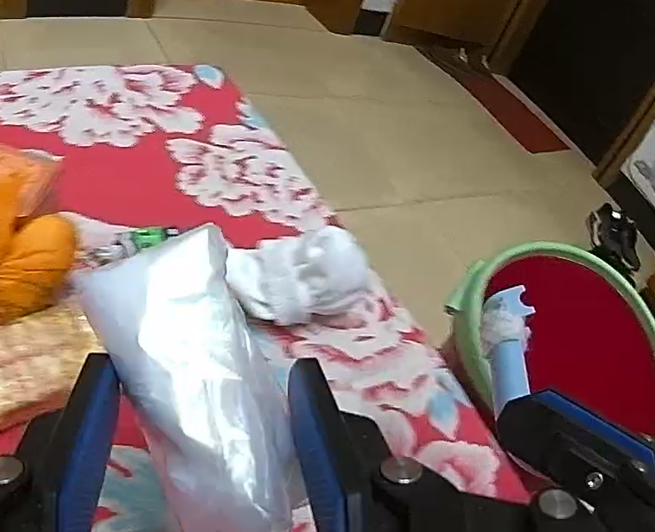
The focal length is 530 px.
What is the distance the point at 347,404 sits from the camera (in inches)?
10.53

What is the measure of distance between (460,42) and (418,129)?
3.339 ft

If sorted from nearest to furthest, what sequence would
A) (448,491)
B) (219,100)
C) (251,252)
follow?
(448,491)
(251,252)
(219,100)

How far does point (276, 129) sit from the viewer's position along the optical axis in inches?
55.99

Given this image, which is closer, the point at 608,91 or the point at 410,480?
the point at 410,480

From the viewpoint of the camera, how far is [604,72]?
2220 mm

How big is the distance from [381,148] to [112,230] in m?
1.37

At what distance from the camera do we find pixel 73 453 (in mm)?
78

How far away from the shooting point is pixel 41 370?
0.19m

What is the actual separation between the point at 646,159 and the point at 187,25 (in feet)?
6.53

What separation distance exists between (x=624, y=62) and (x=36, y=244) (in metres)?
2.65

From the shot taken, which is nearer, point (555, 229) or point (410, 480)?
point (410, 480)

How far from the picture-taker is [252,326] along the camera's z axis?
10.84 inches

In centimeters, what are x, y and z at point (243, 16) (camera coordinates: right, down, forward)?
(-29.2, -95.3, 186.0)

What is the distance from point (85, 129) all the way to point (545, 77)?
2701mm

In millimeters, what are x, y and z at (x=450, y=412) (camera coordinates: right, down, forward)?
(72, 82, 290)

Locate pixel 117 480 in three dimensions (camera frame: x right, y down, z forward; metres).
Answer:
(-0.083, 0.091, 0.196)

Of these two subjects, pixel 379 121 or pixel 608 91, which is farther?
pixel 608 91

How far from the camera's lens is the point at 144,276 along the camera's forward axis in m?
0.11

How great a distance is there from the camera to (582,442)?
0.14m

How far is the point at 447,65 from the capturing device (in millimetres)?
2333

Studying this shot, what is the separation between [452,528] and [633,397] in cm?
50.3

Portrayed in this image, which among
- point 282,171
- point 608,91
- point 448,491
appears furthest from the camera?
point 608,91
